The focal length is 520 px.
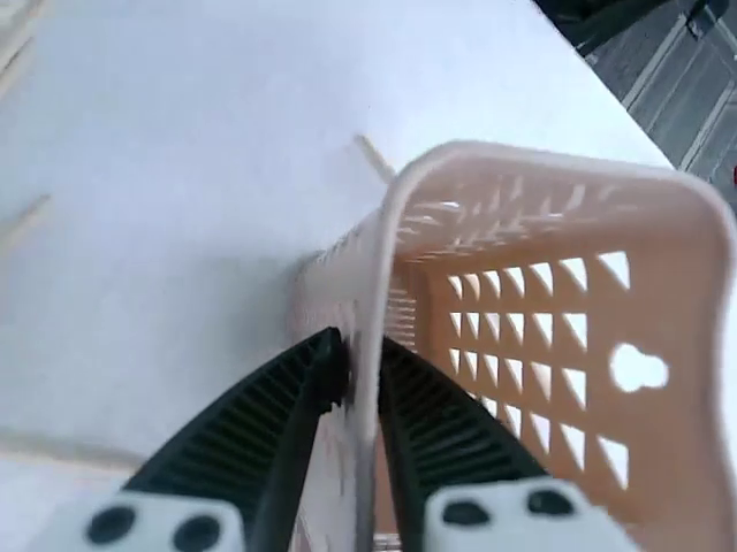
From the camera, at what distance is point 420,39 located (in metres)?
0.28

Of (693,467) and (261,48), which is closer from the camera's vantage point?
(693,467)

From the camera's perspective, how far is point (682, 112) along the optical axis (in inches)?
47.19

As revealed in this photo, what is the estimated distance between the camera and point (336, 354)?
0.12m

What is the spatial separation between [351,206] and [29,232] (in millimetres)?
134

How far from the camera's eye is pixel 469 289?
9.25 inches

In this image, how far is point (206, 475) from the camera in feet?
0.27

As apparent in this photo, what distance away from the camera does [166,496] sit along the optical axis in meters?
0.08

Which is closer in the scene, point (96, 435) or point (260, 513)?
point (260, 513)

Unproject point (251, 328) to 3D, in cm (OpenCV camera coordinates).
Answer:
(-5.7, 2.3, 23.1)

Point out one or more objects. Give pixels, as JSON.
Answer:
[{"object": "basket", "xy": [541, 289]}]

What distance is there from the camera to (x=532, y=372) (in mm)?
195

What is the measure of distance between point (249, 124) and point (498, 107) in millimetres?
137

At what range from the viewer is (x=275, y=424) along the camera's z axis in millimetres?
97

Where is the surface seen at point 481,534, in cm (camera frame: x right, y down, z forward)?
(1.4, 3.5, 7.0)

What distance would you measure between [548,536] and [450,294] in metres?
0.18

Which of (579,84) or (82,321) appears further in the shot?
(579,84)

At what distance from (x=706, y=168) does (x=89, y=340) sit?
4.490 ft
